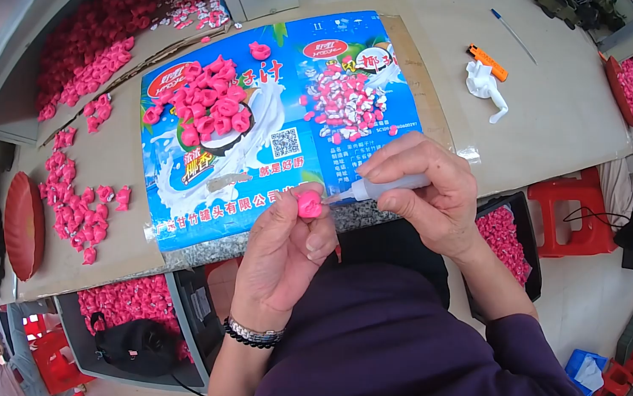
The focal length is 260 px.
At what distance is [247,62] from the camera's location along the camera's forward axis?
1.095 ft

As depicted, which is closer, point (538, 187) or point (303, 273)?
point (303, 273)

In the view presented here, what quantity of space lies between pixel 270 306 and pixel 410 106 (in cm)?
30.0

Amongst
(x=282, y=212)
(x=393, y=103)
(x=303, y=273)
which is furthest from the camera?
(x=393, y=103)

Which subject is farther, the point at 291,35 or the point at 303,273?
the point at 291,35

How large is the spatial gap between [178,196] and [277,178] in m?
0.14

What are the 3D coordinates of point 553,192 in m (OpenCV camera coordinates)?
(1.207, -0.064, 0.926)

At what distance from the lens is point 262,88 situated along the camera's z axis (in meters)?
0.33

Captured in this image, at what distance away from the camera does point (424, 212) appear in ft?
0.61

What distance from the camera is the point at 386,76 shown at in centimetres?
32.9

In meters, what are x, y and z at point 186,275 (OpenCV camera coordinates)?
(-0.263, 0.151, 0.461)

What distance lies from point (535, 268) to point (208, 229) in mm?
1344

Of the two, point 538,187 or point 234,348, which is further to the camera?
point 538,187

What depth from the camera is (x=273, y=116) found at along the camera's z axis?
32.7cm

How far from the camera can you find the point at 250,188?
0.32 m

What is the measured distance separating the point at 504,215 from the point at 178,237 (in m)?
1.24

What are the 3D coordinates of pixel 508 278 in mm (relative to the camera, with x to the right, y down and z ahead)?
(226, 90, 235)

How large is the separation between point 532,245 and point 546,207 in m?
0.25

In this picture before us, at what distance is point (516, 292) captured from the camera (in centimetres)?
24.2

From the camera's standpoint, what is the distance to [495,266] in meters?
0.23

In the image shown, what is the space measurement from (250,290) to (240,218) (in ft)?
0.37

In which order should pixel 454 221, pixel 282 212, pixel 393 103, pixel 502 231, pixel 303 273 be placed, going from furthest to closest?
pixel 502 231 → pixel 393 103 → pixel 303 273 → pixel 282 212 → pixel 454 221

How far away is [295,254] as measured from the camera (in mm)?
259
